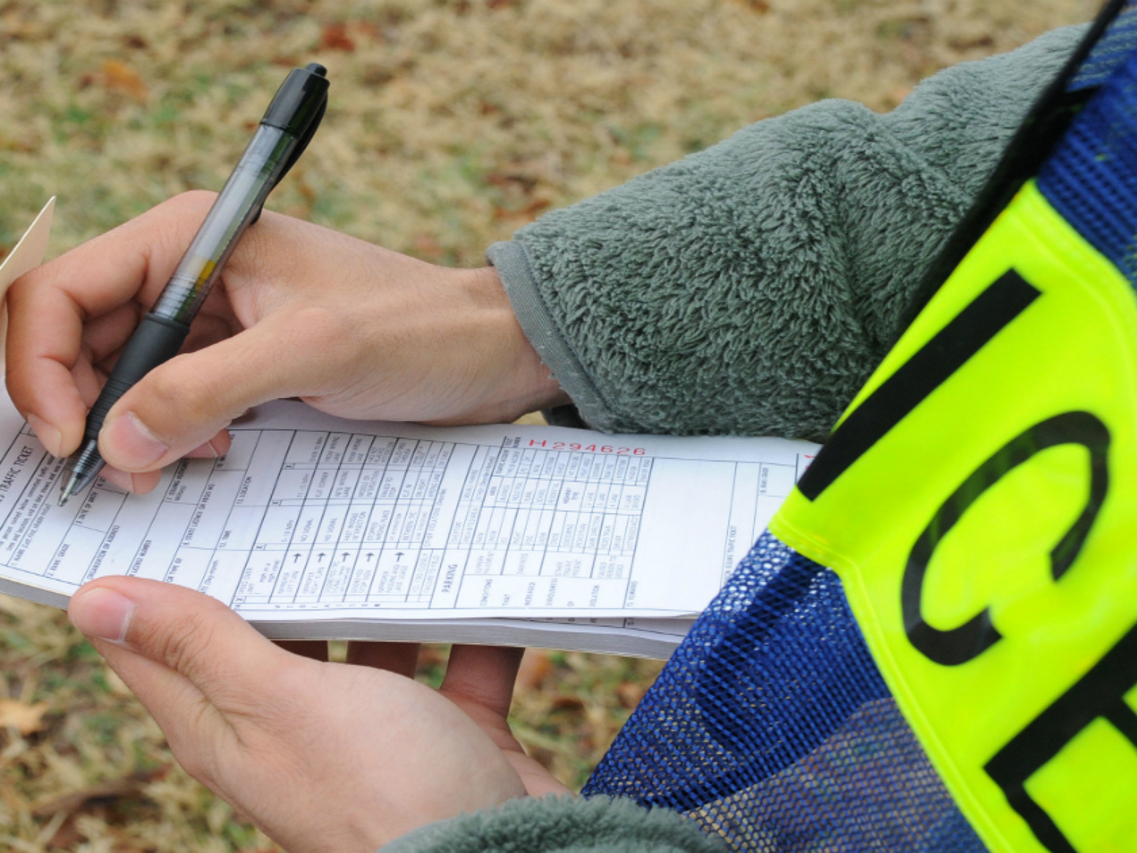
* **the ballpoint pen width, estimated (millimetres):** 10
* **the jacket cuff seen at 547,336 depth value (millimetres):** 394
